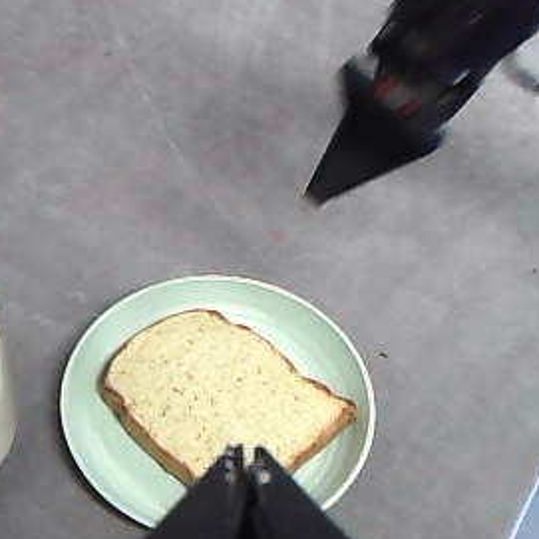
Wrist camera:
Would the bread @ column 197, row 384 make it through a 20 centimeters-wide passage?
Yes.

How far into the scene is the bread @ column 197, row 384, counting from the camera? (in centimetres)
About 59.3 centimeters.

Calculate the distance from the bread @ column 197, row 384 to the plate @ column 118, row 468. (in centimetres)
About 7.7 centimeters.

